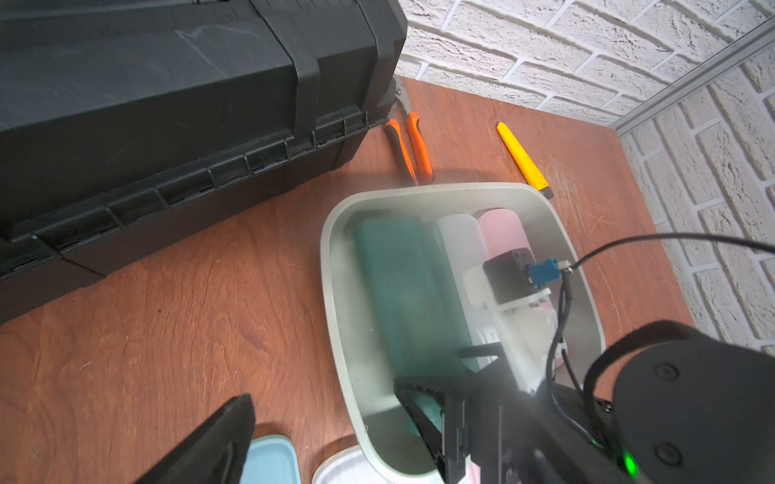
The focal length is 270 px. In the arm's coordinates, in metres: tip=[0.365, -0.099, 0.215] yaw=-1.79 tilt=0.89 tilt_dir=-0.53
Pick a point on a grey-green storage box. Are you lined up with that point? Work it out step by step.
Grey-green storage box: pixel (331, 293)
Going straight down, the gripper lands at: (309, 374)
Error right in the picture ≈ 0.004 m
Error up in the picture ≈ 0.063 m
Picture right, in the arm's axes = (cos(yaw), sin(yaw)) = (cos(-1.79), sin(-1.79)) = (-0.217, -0.976)
Picture up, in the arm's axes = (-sin(yaw), cos(yaw)) = (0.976, -0.217)
Move = error right × picture right + error up × picture up = 0.004 × (-0.217, -0.976) + 0.063 × (0.976, -0.217) = (0.061, -0.018) m
Target = tip + move = (0.365, -0.099) + (0.061, -0.018) = (0.426, -0.117) m
Distance to move = √(0.061² + (-0.018)²) = 0.064 m
Lined up (within 0.02 m)? 0.064 ≥ 0.02, so no
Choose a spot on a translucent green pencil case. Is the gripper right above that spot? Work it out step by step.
Translucent green pencil case: pixel (394, 284)
Going straight down, the gripper lands at: (309, 374)
Error right in the picture ≈ 0.080 m
Error up in the picture ≈ 0.086 m
Picture right, in the arm's axes = (cos(yaw), sin(yaw)) = (cos(-1.79), sin(-1.79)) = (-0.217, -0.976)
Picture up, in the arm's axes = (-sin(yaw), cos(yaw)) = (0.976, -0.217)
Move = error right × picture right + error up × picture up = 0.080 × (-0.217, -0.976) + 0.086 × (0.976, -0.217) = (0.067, -0.097) m
Target = tip + move = (0.365, -0.099) + (0.067, -0.097) = (0.432, -0.196) m
Distance to move = √(0.067² + (-0.097)²) = 0.118 m
Lined up (within 0.02 m)? 0.118 ≥ 0.02, so no
